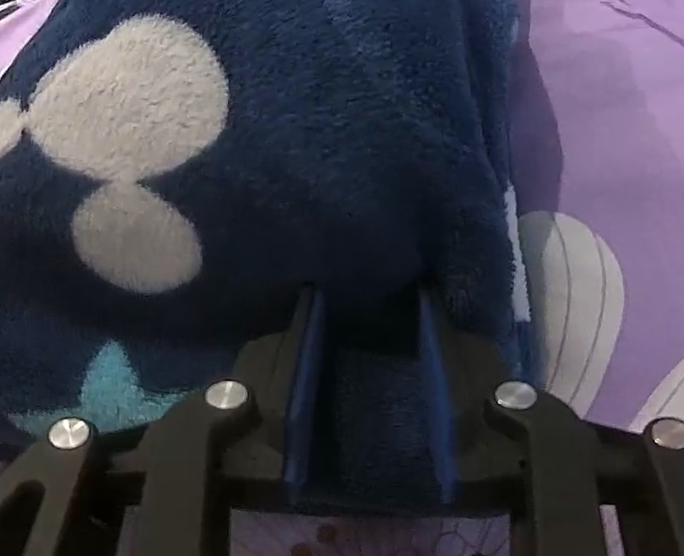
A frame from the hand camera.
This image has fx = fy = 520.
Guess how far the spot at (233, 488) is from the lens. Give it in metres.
0.074 m
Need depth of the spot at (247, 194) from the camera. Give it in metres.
0.114 m
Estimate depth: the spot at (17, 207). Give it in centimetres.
11.8 cm
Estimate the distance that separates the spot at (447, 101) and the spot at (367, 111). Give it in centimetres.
1.9 cm
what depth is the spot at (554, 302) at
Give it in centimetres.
14.1 cm
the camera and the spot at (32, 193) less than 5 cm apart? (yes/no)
No
